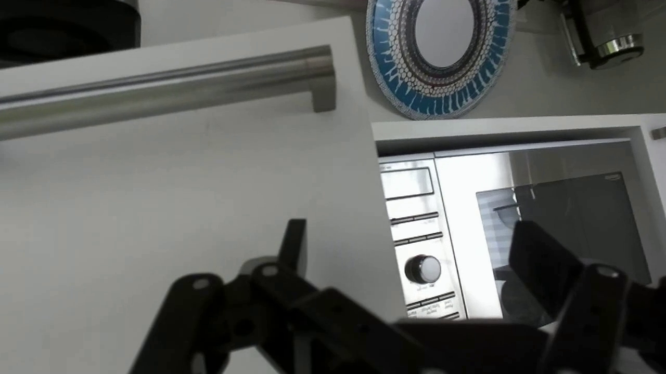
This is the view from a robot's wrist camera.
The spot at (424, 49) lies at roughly 84.4 cm from the camera.
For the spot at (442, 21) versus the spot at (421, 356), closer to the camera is the spot at (421, 356).
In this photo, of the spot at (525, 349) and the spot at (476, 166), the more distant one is the spot at (476, 166).
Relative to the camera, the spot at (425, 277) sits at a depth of 37.0 cm.
